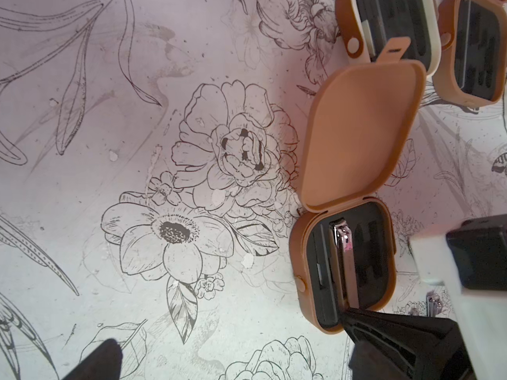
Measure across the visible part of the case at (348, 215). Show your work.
Physical size ~ 21.2 cm
Endpoints: (331, 333), (372, 63)
Apparent size = sqrt((372 - 331)**2 + (333 - 63)**2) = 273 px
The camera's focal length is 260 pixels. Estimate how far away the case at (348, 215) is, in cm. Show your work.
Distance = focal length * physical size / apparent size = 260 * 21.2 / 273 = 20.2 cm
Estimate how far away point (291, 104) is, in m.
0.233
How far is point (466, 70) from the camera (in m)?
0.297
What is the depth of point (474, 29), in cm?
29.8
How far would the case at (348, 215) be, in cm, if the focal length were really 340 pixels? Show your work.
Distance = focal length * physical size / apparent size = 340 * 21.2 / 273 = 26.4 cm
